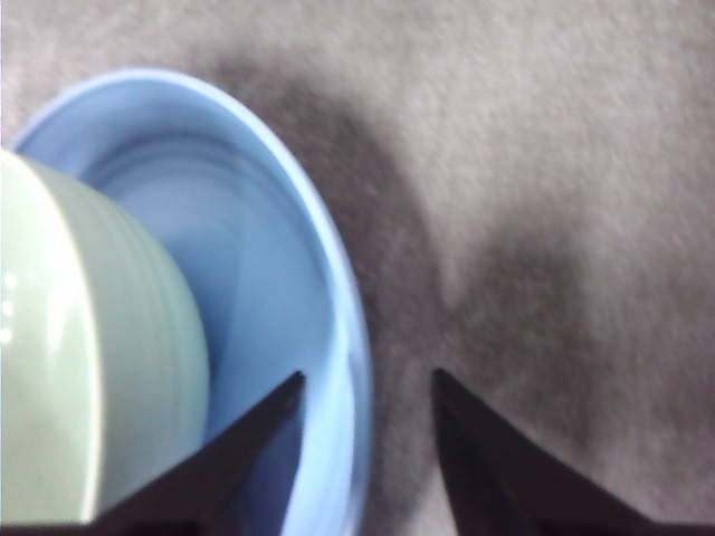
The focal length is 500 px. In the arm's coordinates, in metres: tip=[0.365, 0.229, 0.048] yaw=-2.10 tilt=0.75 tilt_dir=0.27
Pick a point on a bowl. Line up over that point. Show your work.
Bowl: pixel (105, 363)
Going straight down, the gripper lands at: (370, 387)
Gap right in the picture ≈ -0.034 m
Gap up in the picture ≈ 0.007 m
Picture right, in the arm's axes = (cos(yaw), sin(yaw)) = (cos(-2.10), sin(-2.10)) = (-0.505, -0.863)
Picture up, in the arm's axes = (-sin(yaw), cos(yaw)) = (0.863, -0.505)
Move = gap right · picture right + gap up · picture up = -0.034 · (-0.505, -0.863) + 0.007 · (0.863, -0.505) = (0.023, 0.026) m
Target = tip + move = (0.365, 0.229) + (0.023, 0.026) = (0.388, 0.255) m
Distance to move = √(0.023² + 0.026²) = 0.035 m
Lined up before the move (within 0.02 m)? 0.035 ≥ 0.02, so no
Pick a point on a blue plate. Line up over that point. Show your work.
Blue plate: pixel (160, 140)
Going straight down, the gripper lands at: (370, 387)
Gap right in the picture ≈ -0.089 m
Gap up in the picture ≈ 0.081 m
Picture right, in the arm's axes = (cos(yaw), sin(yaw)) = (cos(-2.10), sin(-2.10)) = (-0.505, -0.863)
Picture up, in the arm's axes = (-sin(yaw), cos(yaw)) = (0.863, -0.505)
Move = gap right · picture right + gap up · picture up = -0.089 · (-0.505, -0.863) + 0.081 · (0.863, -0.505) = (0.115, 0.036) m
Target = tip + move = (0.365, 0.229) + (0.115, 0.036) = (0.480, 0.265) m
Distance to move = √(0.115² + 0.036²) = 0.121 m
Lined up before the move (within 0.02 m)? 0.121 ≥ 0.02, so no
